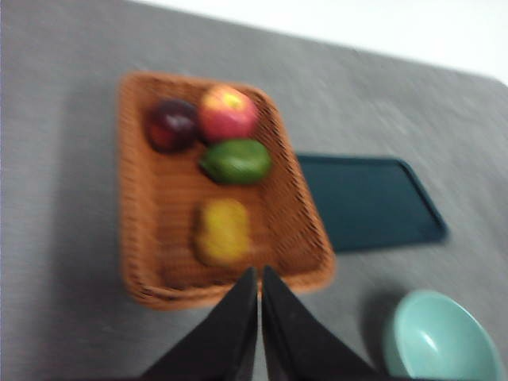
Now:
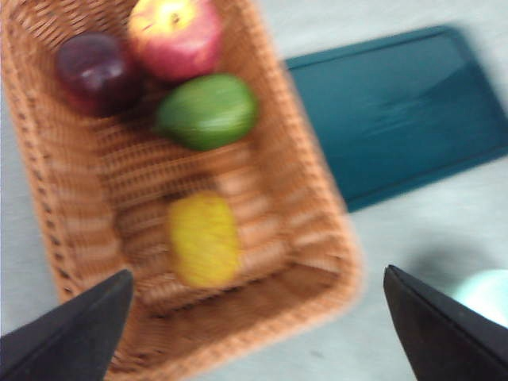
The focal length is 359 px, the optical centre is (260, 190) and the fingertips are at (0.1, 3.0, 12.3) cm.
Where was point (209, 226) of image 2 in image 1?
[233, 215]
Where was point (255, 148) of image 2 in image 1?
[263, 194]
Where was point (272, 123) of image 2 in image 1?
[279, 175]
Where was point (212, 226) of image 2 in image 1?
[235, 216]
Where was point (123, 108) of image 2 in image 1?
[180, 151]
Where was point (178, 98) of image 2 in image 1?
[224, 145]
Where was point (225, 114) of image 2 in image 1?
[252, 160]
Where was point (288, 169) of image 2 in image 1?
[286, 204]
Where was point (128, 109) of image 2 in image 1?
[182, 153]
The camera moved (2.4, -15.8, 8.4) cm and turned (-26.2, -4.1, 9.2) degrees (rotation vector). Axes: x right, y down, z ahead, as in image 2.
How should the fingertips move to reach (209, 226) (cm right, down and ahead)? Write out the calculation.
In image 1: (233, 215)
Lens distortion: small
Corrected for the turn = (233, 215) rotated by (26.2, 4.1, -9.2) degrees = (249, 47)
Disparity in y = 47 − 226 = -179 px
Pixels from centre = 47 − 190 = -143 px
Depth = (focal length × move down − pixels from centre × move ahead) / disparity = (359 × (-15.8) − (-143) × 8.4) / (-179) = (-5672.2 − (-1201.2)) / (-179) = -4471 / (-179) = 25.0 cm
Right of the camera = (x − centre x) × depth / focal length = (209 − 260) × 25.0 / 359 = -3.6 cm
Down from the camera = (y − centre y) × depth / focal length = (226 − 190) × 25.0 / 359 = 2.5 cm
Offset = (right, down, depth) − fingertips = (-3.6, 2.5, 25.0) − (0.1, 3.0, 12.3) = (-3.7, -0.5, 12.7) cm
Between the fingers? no
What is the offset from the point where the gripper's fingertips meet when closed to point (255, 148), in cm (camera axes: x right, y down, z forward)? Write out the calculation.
In image 1: (263, 194)
Lens distortion: small
Corrected for the turn = (263, 194) rotated by (26.2, 4.1, -9.2) degrees = (277, 16)
Disparity in y = 16 − 148 = -132 px
Pixels from centre = 16 − 190 = -174 px
Depth = (focal length × move down − pixels from centre × move ahead) / disparity = (359 × (-15.8) − (-174) × 8.4) / (-132) = (-5672.2 − (-1461.6)) / (-132) = -4210.6 / (-132) = 31.9 cm
Right of the camera = (x − centre x) × depth / focal length = (255 − 260) × 31.9 / 359 = -0.4 cm
Down from the camera = (y − centre y) × depth / focal length = (148 − 190) × 31.9 / 359 = -3.7 cm
Offset = (right, down, depth) − fingertips = (-0.4, -3.7, 31.9) − (0.1, 3.0, 12.3) = (-0.5, -6.7, 19.6) cm
Between the fingers? no
